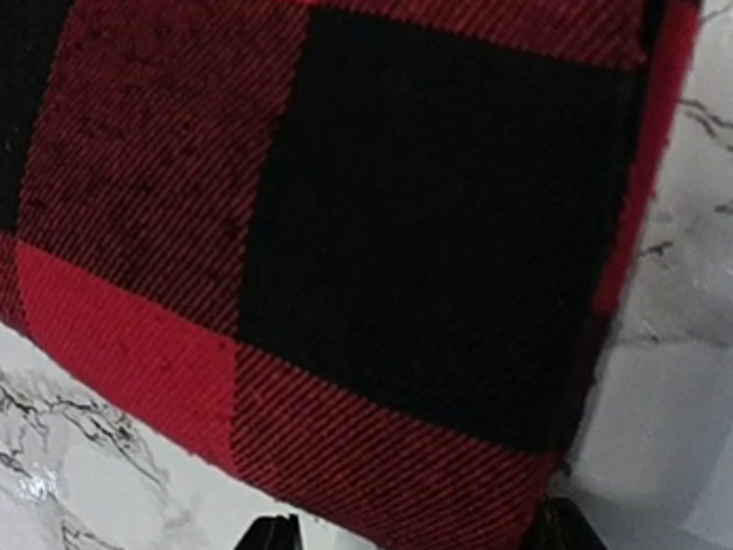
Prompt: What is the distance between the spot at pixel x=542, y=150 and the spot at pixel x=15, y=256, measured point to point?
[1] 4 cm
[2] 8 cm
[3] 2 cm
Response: [2] 8 cm

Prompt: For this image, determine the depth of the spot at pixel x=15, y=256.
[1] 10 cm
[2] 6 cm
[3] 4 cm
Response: [1] 10 cm

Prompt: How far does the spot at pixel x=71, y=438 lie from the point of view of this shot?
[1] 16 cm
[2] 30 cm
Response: [1] 16 cm

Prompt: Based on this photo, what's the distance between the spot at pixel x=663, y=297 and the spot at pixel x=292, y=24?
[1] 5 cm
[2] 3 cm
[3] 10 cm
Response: [1] 5 cm

